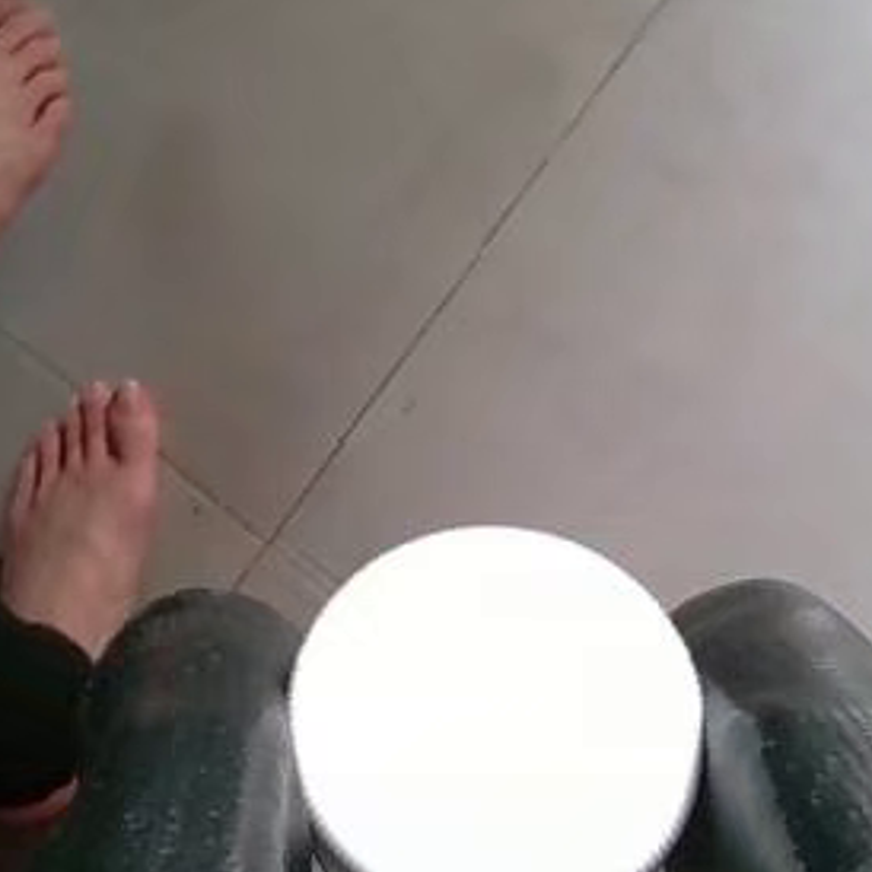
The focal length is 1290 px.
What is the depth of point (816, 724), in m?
0.074
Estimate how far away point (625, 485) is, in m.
0.640
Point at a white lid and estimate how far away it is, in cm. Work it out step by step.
Pixel: (494, 704)
Edges: (294, 731), (701, 731)
Size in the image = 701 − 294 = 407 px
Actual size ≈ 2.6 cm
Distance from the camera = focal length × actual size / size in the image = 1290 × 2.6 / 407 = 8.2 cm
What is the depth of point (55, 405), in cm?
72.7
